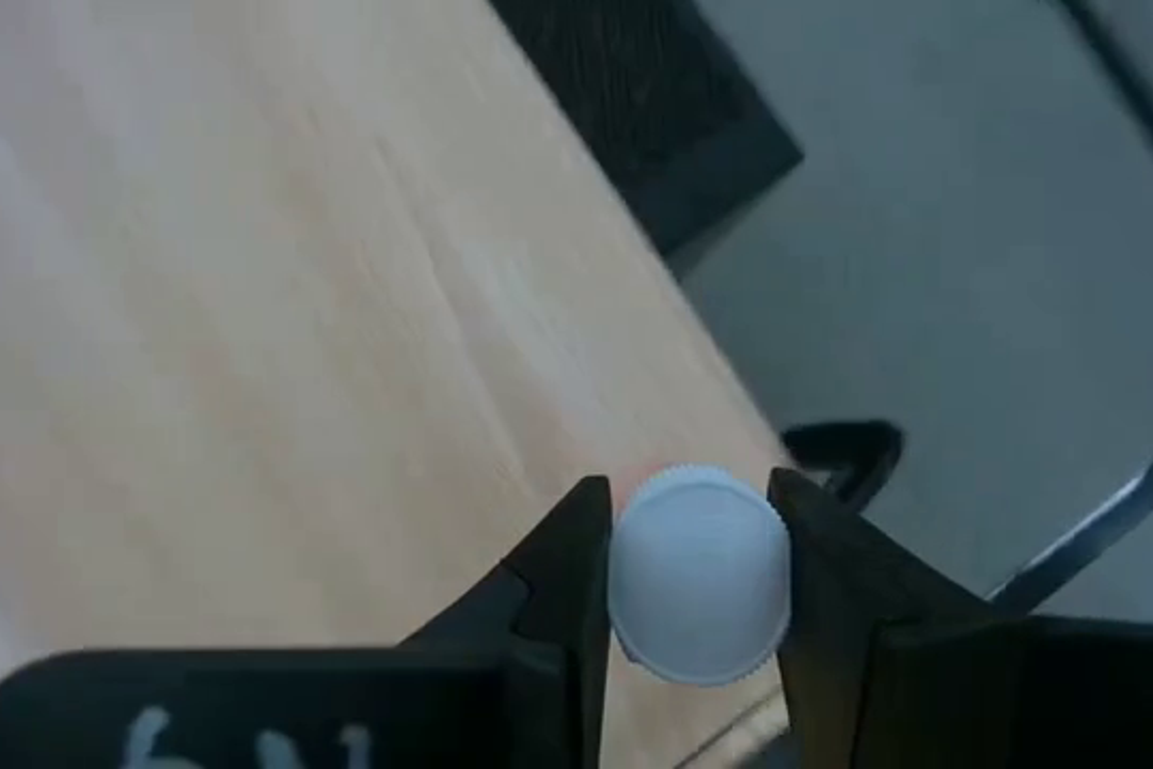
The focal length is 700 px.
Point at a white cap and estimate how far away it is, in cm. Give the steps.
Position in the image: (697, 541)
Edges: (699, 466), (699, 684)
Span in pixels = 684 − 466 = 218 px
Actual span ≈ 2.7 cm
Depth = focal length × actual span ÷ span in pixels = 700 × 2.7 ÷ 218 = 8.7 cm
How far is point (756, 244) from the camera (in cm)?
102.9
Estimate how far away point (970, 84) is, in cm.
112.3
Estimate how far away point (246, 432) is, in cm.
18.8
